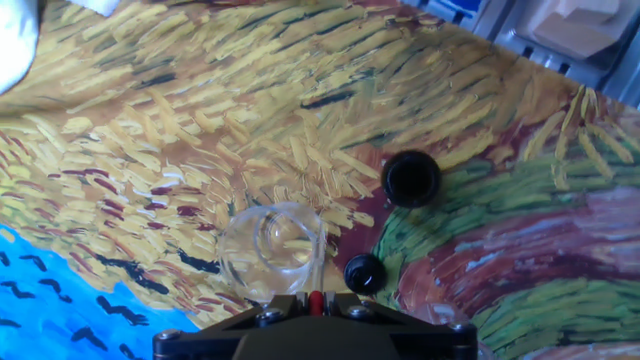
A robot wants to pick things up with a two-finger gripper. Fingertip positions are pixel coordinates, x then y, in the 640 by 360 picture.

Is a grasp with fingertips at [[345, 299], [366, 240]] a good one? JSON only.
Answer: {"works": true}

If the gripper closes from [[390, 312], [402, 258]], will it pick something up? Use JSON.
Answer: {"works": false, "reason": "misses"}

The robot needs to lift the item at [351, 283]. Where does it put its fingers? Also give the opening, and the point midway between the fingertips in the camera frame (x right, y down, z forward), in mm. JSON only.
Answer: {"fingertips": [[350, 293], [376, 252]], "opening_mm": 53, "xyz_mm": [44, 106, 488]}

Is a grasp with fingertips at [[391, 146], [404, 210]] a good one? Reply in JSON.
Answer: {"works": true}

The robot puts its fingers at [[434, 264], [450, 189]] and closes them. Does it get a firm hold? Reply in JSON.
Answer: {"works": false, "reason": "slips"}

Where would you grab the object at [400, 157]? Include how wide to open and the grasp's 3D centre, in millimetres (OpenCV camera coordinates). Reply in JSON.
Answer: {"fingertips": [[399, 215], [419, 141]], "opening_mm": 70, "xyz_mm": [80, 3, 416]}

